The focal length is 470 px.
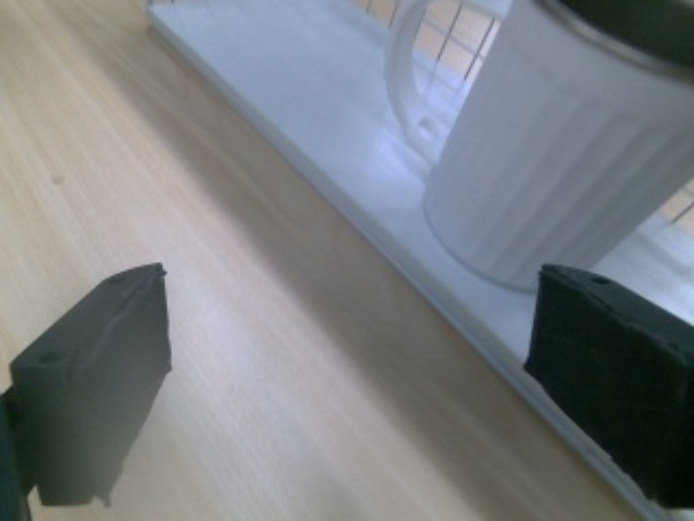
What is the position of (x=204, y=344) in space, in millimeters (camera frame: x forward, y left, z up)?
(173, 54, -31)

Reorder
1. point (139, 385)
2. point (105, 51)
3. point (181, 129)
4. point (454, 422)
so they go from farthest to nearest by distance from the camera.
point (105, 51), point (181, 129), point (454, 422), point (139, 385)

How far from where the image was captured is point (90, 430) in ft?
0.212

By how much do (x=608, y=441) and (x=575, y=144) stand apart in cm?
10.0

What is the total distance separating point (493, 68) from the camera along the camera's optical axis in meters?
0.167

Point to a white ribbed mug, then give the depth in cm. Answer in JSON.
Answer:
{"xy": [564, 163], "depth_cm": 15.8}

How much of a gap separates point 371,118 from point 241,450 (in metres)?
0.191

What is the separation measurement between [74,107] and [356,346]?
0.639 feet

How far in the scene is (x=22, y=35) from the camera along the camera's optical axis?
10.56 inches

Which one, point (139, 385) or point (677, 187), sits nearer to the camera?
point (139, 385)

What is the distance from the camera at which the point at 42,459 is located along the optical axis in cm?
6.3

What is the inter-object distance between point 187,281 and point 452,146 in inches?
4.75

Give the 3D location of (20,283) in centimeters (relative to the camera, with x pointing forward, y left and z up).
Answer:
(16.9, 12.4, -0.9)

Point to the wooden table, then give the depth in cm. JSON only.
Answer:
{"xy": [44, 185], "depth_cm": 20.1}

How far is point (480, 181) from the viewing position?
0.182m

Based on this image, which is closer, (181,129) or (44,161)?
(44,161)

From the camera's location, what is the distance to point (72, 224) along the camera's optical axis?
192 mm

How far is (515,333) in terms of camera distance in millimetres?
193

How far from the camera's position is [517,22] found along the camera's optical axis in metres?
0.152
